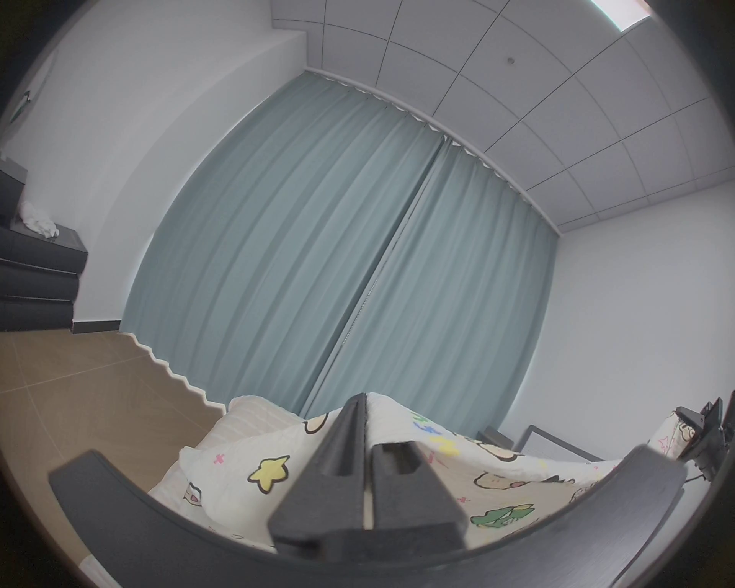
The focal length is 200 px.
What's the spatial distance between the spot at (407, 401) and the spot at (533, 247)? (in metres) Best guess: 1.88 meters.
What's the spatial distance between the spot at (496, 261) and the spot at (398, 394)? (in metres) Best guess: 1.31 meters.
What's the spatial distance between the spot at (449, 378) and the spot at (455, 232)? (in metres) Best guess: 1.10 meters.
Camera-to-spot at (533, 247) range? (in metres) About 1.58 meters.
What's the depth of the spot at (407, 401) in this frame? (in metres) It's about 1.25 meters away.
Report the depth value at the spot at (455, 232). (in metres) 1.40 meters or so.
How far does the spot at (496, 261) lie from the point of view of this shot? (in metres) Approximately 1.46 meters.
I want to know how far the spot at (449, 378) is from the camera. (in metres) I'd estimate 1.32 meters.
